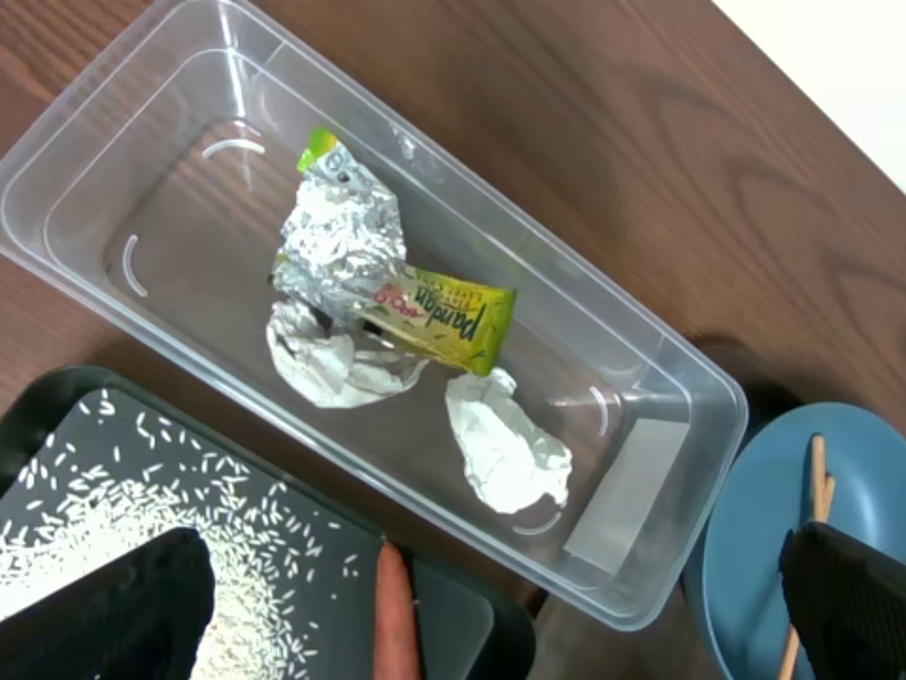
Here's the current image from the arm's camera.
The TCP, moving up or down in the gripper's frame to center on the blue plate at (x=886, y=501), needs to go 9 inches down.
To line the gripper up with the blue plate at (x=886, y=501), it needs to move 11 inches to the right.
